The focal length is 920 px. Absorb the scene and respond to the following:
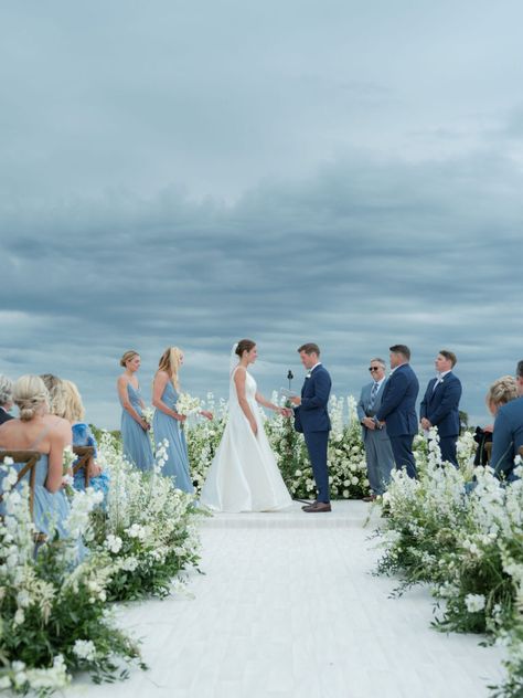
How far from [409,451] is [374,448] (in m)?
1.90

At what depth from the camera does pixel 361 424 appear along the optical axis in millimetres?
15102

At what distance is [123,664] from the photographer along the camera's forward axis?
5379 mm

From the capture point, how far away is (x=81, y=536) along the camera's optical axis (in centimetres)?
687

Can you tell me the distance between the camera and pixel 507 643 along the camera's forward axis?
4203mm

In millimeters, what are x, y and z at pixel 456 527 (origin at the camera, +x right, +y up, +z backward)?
(1513, -1385, -7168)

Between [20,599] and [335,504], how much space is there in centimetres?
1038

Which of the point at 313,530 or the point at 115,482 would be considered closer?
the point at 115,482

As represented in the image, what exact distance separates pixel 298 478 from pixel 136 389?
154 inches

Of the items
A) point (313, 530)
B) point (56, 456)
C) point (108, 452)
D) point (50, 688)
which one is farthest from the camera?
point (313, 530)

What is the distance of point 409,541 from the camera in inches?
323

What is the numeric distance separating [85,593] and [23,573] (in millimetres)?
389

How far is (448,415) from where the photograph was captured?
12891mm

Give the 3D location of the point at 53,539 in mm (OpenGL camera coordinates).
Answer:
(-1231, -1126, -5457)

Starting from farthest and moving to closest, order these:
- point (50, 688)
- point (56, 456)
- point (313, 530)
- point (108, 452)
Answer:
point (313, 530) > point (108, 452) > point (56, 456) > point (50, 688)

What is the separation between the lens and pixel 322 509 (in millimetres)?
13195

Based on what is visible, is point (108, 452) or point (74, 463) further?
point (108, 452)

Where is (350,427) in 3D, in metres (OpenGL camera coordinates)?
(1.58, -1.40, -16.39)

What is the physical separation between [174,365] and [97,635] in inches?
307

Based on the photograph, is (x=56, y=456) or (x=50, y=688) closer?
(x=50, y=688)

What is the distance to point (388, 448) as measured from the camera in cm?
1381

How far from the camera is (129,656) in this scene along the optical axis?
5.26 m

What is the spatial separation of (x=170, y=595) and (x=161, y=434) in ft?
18.7
